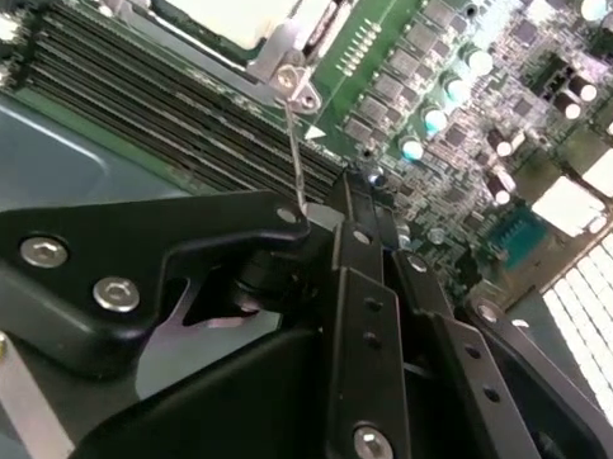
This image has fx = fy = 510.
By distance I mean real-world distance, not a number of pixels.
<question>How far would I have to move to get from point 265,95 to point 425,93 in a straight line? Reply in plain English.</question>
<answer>They're about 6.3 cm apart.</answer>
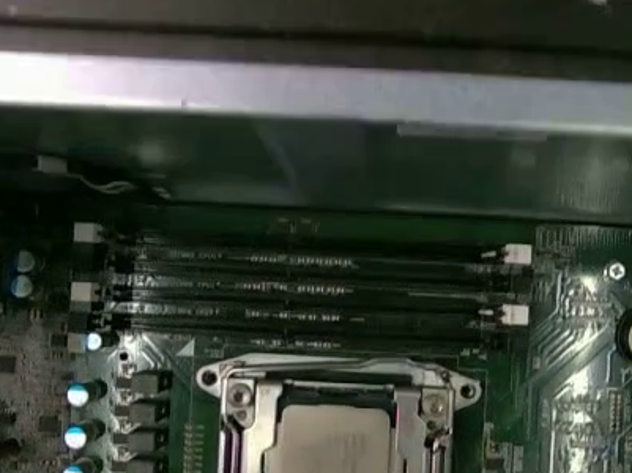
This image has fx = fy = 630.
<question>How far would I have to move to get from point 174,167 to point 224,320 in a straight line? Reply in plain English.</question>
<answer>They're about 6.8 cm apart.</answer>
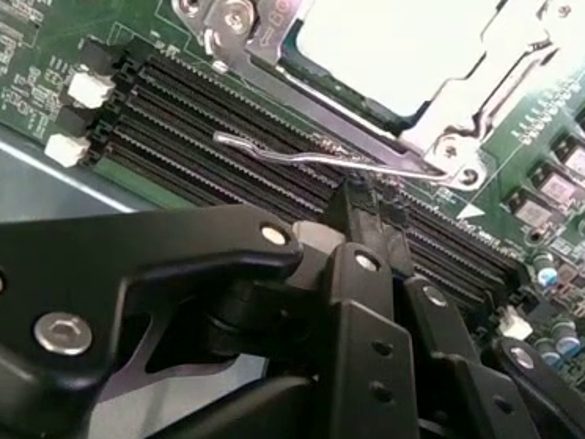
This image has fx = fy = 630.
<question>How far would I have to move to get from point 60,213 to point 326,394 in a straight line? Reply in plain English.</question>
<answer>They're about 13.1 cm apart.</answer>
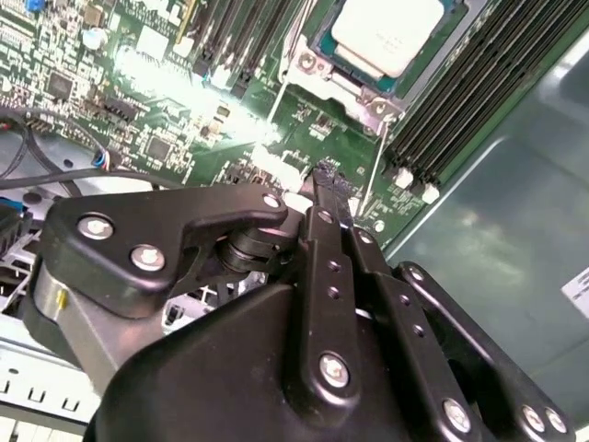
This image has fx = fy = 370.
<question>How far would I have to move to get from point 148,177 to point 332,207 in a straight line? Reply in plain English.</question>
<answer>They're about 12.9 cm apart.</answer>
